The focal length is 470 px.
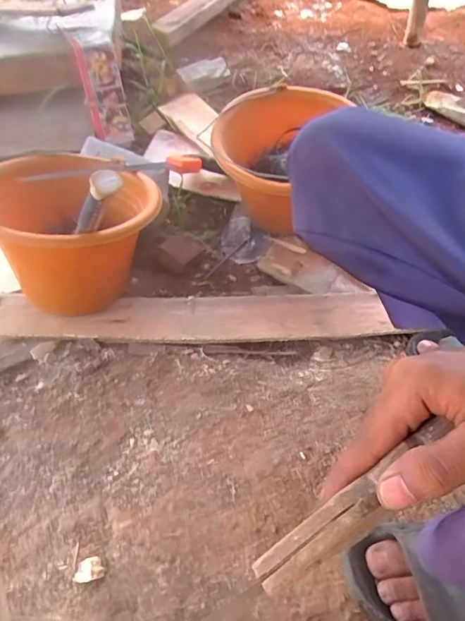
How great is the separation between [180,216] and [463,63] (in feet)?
2.857

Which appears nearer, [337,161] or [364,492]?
[364,492]

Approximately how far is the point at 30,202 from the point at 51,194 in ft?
0.110

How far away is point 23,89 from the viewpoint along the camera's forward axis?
86.4 centimetres

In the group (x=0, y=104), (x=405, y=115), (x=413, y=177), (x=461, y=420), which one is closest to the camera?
(x=461, y=420)

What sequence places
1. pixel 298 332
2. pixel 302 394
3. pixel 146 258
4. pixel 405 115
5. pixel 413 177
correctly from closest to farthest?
1. pixel 413 177
2. pixel 302 394
3. pixel 298 332
4. pixel 146 258
5. pixel 405 115

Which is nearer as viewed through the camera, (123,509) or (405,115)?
(123,509)

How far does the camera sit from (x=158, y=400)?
0.603 metres

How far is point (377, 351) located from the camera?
69.5 centimetres

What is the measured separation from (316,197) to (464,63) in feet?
3.271

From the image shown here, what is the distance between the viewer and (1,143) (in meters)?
0.844

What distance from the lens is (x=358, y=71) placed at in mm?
1162

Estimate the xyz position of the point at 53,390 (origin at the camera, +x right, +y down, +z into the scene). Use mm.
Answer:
(-234, 105, 614)

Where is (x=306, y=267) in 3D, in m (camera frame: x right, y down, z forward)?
(0.130, -0.074, 0.817)

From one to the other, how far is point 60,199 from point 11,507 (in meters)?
0.450

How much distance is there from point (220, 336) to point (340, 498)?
0.450 meters

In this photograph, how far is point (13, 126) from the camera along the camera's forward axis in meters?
0.853

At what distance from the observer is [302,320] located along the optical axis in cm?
70.0

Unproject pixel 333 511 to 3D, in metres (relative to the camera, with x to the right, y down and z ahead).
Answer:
(0.051, 0.101, 0.236)

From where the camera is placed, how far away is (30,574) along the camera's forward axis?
46.3cm

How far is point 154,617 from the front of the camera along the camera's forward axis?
1.396 feet

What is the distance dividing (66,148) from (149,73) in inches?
13.43

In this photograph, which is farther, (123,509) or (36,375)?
(36,375)
